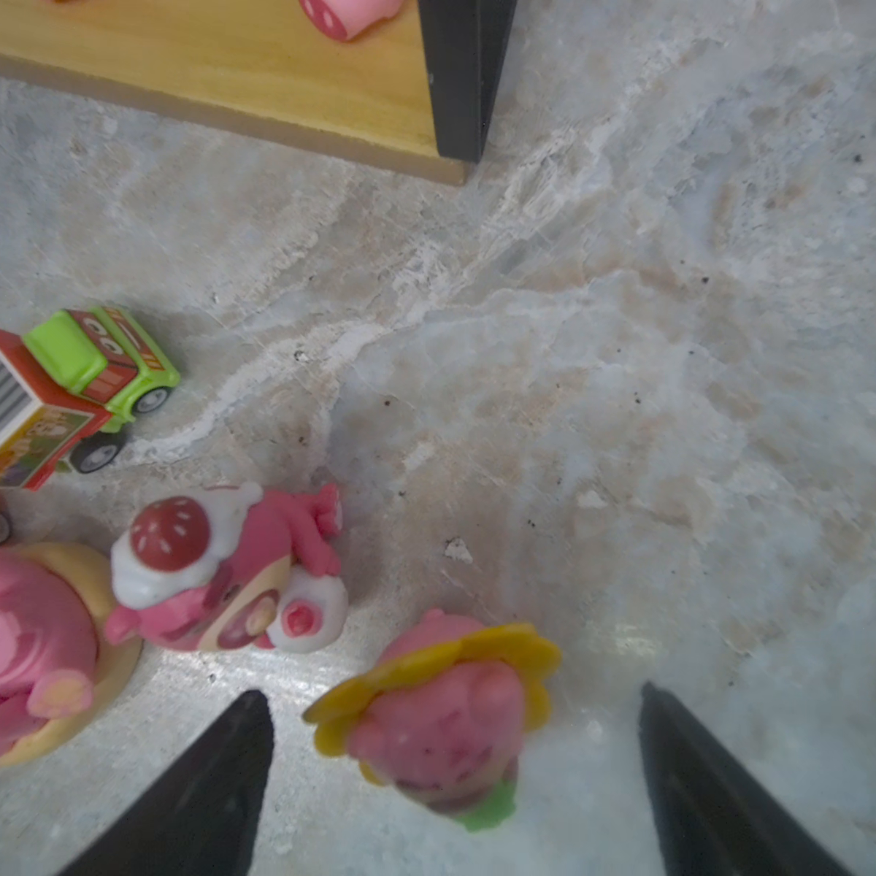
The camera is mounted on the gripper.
In the approach direction, what's the distance between the fingertips and the pink plastic cartoon figurine at (212, 588)? Measure in m. Use a full sentence.
Answer:
Ignoring sideways offset, the pink plastic cartoon figurine at (212, 588) is ahead of the fingertips along the gripper's axis by 0.014 metres.
State the lateral offset of the pink plastic cartoon figurine at (212, 588) with respect to the gripper tips. Measure in m. Use a full sentence.
Answer:
The lateral shift required before the jaws line up with the pink plastic cartoon figurine at (212, 588) is 0.047 metres left.
Using the camera on my hand, how far up or down is the pink plastic cartoon figurine at (212, 588) from where I point? Measure in m. Use a full sentence.
Answer:
Viewed through the wrist-mounted camera, the pink plastic cartoon figurine at (212, 588) is displaced vertically from the gripper's boresight by 0.018 metres up.
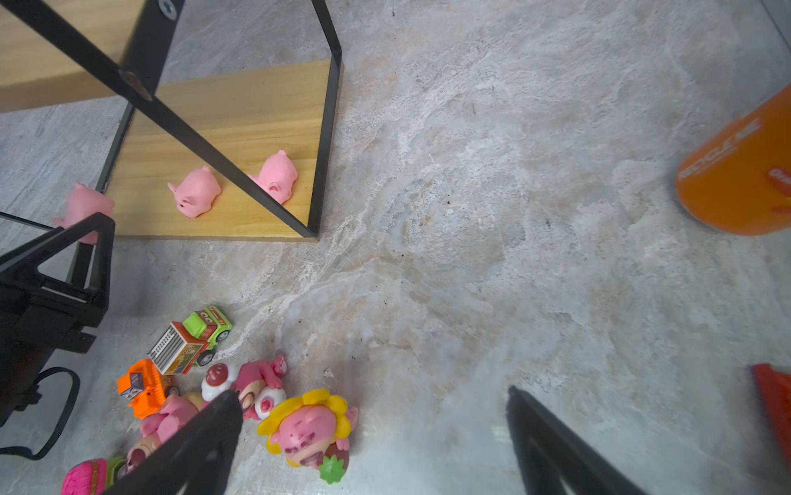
In the approach direction, what's the distance between the fingertips and the pink figurine at (199, 188)? Measure in m. Use a full sentence.
Answer:
Ignoring sideways offset, the pink figurine at (199, 188) is ahead of the fingertips along the gripper's axis by 0.200 metres.
State the lateral offset of the pink figurine at (199, 188) with respect to the gripper tips. Measure in m. Use a full sentence.
Answer:
The lateral shift required before the jaws line up with the pink figurine at (199, 188) is 0.164 metres left.
Using the camera on my hand, how far up or down is the pink figurine at (199, 188) from where I point? Measure in m. Use a full sentence.
Answer:
Viewed through the wrist-mounted camera, the pink figurine at (199, 188) is displaced vertically from the gripper's boresight by 0.015 metres up.
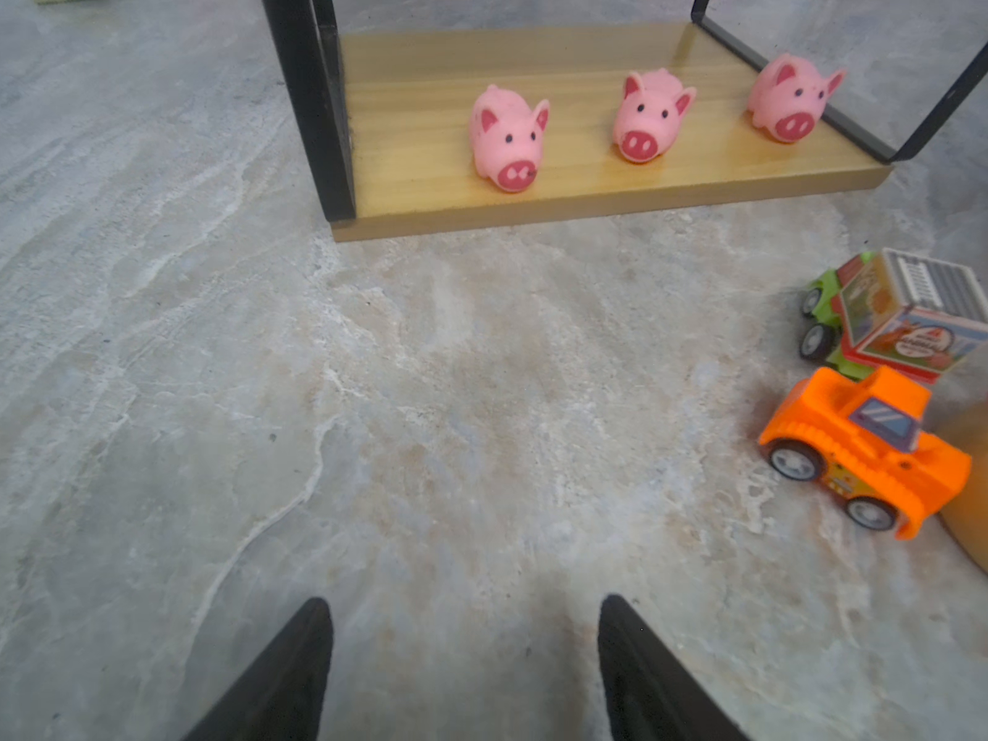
In the approach direction, what's the distance between the fingertips and the orange car at (843, 433)? Measure in m. Use a full sentence.
Answer:
Ignoring sideways offset, the orange car at (843, 433) is ahead of the fingertips along the gripper's axis by 0.036 metres.
State the lateral offset of the orange car at (843, 433) with respect to the gripper tips. Measure in m. Use a full sentence.
Answer:
The lateral shift required before the jaws line up with the orange car at (843, 433) is 0.108 metres right.
Using the camera on my hand, how far up or down is the orange car at (843, 433) from where I point? Measure in m. Use a full sentence.
Answer:
Viewed through the wrist-mounted camera, the orange car at (843, 433) is displaced vertically from the gripper's boresight by 0.022 metres up.
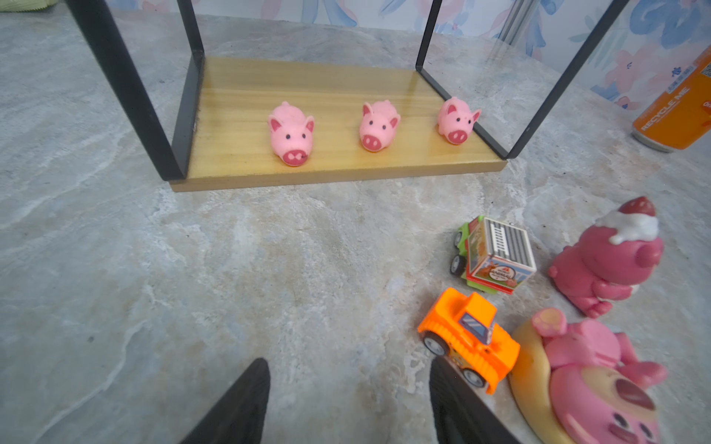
In the approach direction, what's the distance between the fingertips and the orange car at (460, 332)? Measure in m. Use a full sentence.
Answer:
Ignoring sideways offset, the orange car at (460, 332) is ahead of the fingertips along the gripper's axis by 0.024 metres.
State the lateral offset of the orange car at (460, 332) with respect to the gripper tips. Measure in m. Use a full sentence.
Answer:
The lateral shift required before the jaws line up with the orange car at (460, 332) is 0.054 metres right.
Using the camera on my hand, how far up or down is the small pink pig at (290, 125) from where I point? Measure in m. Use a full sentence.
Answer:
Viewed through the wrist-mounted camera, the small pink pig at (290, 125) is displaced vertically from the gripper's boresight by 0.068 metres up.
